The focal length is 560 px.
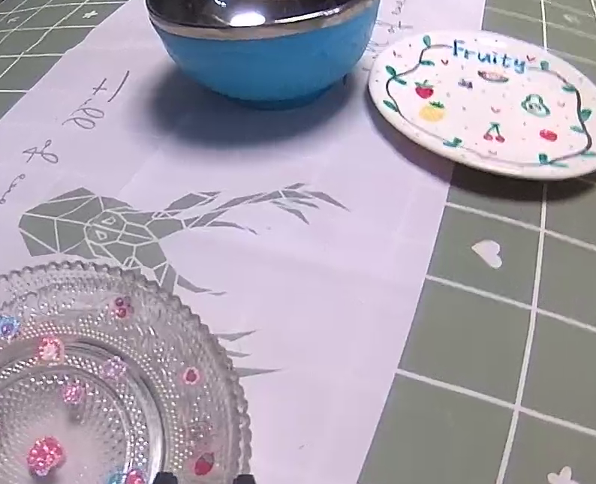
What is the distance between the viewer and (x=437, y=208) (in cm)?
26.0

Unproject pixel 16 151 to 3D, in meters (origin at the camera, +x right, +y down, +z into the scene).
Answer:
(-0.173, -0.063, 0.322)

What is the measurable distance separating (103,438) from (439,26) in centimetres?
35.4

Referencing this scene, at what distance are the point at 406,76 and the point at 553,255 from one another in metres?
0.142

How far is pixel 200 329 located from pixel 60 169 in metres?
0.180

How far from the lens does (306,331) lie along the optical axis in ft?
0.719

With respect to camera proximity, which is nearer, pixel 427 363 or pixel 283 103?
pixel 427 363

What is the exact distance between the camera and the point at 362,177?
0.276m

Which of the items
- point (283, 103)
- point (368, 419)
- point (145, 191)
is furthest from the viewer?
point (283, 103)

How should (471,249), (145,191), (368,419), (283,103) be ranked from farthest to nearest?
(283,103) > (145,191) > (471,249) > (368,419)

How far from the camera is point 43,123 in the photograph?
1.111 ft

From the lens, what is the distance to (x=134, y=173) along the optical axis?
29.0 centimetres

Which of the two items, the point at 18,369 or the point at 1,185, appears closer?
the point at 18,369

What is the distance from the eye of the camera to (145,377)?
0.165 m

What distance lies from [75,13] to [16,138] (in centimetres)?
18.8

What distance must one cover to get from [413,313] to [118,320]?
0.377 ft

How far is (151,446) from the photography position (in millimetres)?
152

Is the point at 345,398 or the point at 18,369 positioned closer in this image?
the point at 18,369

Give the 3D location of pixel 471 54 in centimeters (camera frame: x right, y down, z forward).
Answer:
(11.5, -12.5, 34.2)

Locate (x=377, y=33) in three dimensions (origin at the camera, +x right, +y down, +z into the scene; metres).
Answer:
(0.059, -0.148, 0.377)

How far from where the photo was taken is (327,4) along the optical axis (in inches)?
12.41

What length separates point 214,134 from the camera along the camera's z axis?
307 mm

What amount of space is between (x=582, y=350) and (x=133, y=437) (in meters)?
0.175
